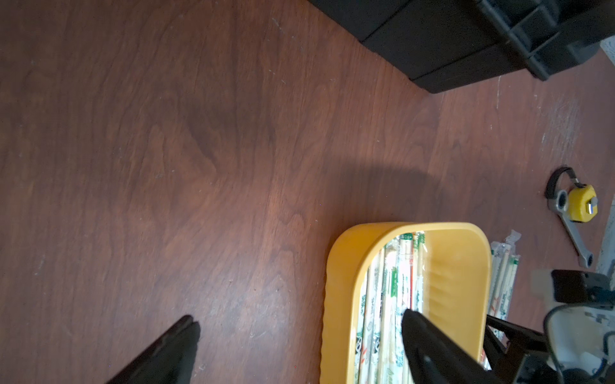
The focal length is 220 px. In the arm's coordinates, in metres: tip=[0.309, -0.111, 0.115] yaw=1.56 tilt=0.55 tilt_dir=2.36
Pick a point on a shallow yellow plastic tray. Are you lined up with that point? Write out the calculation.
Shallow yellow plastic tray: at (458, 272)
Spot straight below the gripper: (258, 247)
Error right in the picture ~ 0.209 m
Error up in the picture ~ -0.043 m
Picture right, in the arm's axes = (cos(yaw), sin(yaw)) = (cos(1.56), sin(1.56)) = (0.011, 1.000)
Picture up, in the arm's axes = (-sin(yaw), cos(yaw)) = (-1.000, 0.011)
Move = error right * picture right + error up * picture up = 0.209 * (0.011, 1.000) + (-0.043) * (-1.000, 0.011) = (0.045, 0.209) m
New position = tip + move = (0.309, -0.111) + (0.045, 0.209) = (0.354, 0.098) m
Distance to move = sqrt(0.045**2 + 0.209**2) = 0.214 m
Lined up (within 0.02 m)? 0.214 >= 0.02, so no
